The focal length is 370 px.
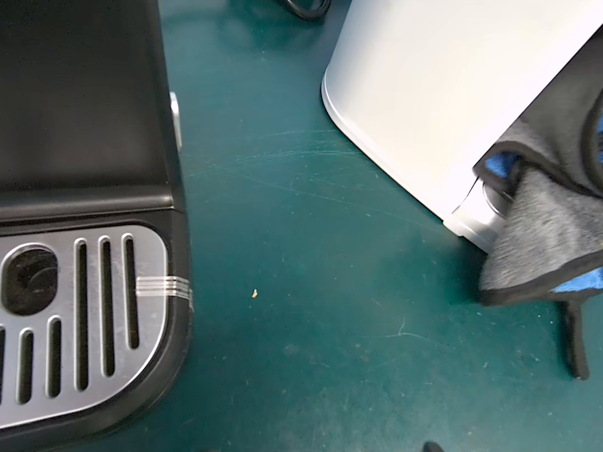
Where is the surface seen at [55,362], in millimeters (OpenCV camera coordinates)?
(-92, 48, 147)

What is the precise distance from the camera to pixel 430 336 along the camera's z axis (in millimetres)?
194

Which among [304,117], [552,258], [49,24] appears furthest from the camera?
[304,117]

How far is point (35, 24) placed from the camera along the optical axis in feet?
0.349

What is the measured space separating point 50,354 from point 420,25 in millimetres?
194

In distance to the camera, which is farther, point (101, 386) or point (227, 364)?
point (227, 364)

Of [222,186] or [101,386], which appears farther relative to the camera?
[222,186]

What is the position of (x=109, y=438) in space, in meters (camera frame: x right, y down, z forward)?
(-0.074, 0.078, 0.151)

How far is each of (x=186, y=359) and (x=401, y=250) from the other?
12.2cm

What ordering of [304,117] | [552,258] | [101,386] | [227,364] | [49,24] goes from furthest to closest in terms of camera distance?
[304,117], [552,258], [227,364], [101,386], [49,24]

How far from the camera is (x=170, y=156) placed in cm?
16.1

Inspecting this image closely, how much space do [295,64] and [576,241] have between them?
0.631 feet

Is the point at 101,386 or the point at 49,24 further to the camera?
the point at 101,386

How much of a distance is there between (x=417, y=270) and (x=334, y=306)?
0.054 m

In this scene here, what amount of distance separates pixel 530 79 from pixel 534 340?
0.444 feet

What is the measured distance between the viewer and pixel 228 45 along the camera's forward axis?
0.240 meters

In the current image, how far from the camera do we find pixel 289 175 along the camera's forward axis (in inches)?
8.39

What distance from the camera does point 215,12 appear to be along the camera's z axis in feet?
0.819

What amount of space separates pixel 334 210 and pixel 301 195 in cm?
2.0

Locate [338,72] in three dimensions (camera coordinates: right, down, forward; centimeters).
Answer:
(2.1, -8.2, 21.1)

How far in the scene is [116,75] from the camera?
0.124 m

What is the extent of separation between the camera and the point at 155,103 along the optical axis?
13.7cm

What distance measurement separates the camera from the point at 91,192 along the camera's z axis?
164 mm
